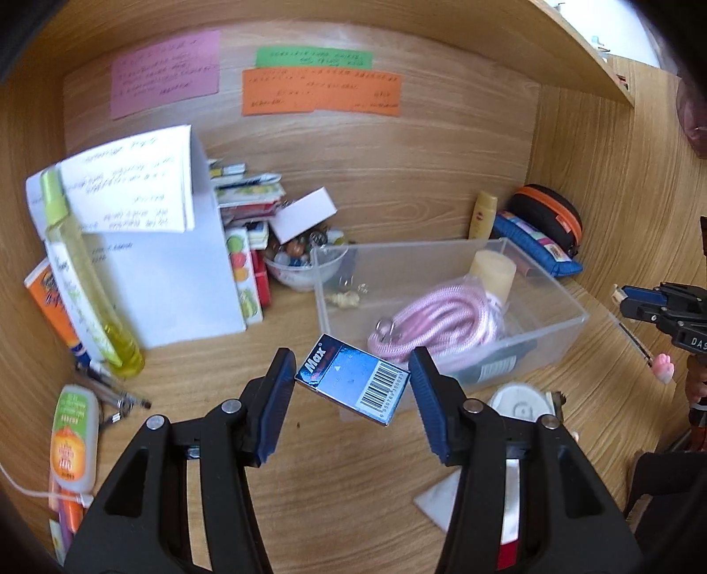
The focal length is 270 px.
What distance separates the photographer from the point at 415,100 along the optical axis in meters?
0.31

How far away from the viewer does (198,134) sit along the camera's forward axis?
24.9 cm

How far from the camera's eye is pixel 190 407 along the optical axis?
194 millimetres

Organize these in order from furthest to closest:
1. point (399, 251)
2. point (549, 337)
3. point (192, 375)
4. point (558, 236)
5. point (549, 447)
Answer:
point (558, 236)
point (399, 251)
point (192, 375)
point (549, 337)
point (549, 447)

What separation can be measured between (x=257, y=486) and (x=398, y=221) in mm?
395

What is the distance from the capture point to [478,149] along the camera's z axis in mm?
392

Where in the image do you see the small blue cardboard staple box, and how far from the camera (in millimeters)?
(352, 384), 110 millimeters

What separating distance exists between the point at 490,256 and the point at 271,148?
29.6 cm

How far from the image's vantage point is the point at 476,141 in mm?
382

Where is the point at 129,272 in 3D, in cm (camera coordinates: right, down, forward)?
(-21.3, -1.3, 19.4)

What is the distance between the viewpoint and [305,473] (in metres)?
0.16

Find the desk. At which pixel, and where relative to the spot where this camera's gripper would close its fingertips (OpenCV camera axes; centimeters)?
[354, 486], offset (0.1, 10.9, 2.6)

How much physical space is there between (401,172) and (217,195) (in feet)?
0.87

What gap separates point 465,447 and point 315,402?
17.6 cm

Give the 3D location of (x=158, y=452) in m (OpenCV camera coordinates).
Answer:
(-0.053, 0.045, 0.049)

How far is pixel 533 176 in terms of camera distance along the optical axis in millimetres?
436

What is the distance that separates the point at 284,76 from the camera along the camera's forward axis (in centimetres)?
24.5

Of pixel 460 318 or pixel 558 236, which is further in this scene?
pixel 558 236

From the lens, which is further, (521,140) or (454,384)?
(521,140)

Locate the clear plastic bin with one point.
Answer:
(570,329)
